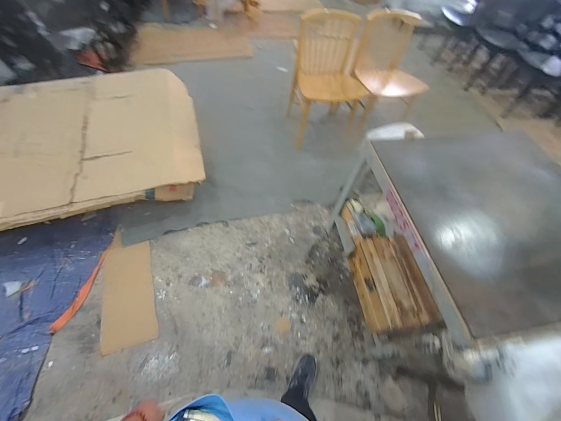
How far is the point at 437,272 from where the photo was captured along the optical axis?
751mm

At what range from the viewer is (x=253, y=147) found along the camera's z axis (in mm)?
1869

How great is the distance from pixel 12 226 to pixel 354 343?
70.92 inches

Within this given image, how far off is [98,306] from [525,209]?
6.514 feet

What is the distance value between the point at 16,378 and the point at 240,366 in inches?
37.46

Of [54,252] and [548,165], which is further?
[54,252]

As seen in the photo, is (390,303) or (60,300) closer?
(390,303)

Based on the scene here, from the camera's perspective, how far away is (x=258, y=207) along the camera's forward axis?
69.80 inches

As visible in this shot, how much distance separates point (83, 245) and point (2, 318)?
445mm

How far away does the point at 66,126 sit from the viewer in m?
1.529

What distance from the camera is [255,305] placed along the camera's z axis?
1.332 meters

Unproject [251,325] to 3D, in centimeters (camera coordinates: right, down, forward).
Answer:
(-15.0, 60.3, 127.3)

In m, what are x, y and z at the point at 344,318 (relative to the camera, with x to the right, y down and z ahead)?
(0.345, 0.586, 1.319)

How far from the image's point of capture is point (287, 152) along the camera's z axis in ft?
6.344

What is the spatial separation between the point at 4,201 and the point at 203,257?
107.0 cm

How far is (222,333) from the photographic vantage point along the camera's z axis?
1.236 meters

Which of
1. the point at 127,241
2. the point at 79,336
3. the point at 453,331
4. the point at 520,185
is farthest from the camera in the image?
the point at 127,241

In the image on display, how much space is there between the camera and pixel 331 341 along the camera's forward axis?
4.126ft

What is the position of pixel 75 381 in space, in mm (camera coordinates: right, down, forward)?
(-913, 761, 1083)

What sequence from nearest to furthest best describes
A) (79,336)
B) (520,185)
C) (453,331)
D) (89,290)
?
(453,331)
(520,185)
(79,336)
(89,290)

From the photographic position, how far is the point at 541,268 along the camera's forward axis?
0.755 metres

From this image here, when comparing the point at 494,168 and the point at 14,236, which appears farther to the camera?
the point at 14,236

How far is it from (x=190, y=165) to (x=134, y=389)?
1.220m
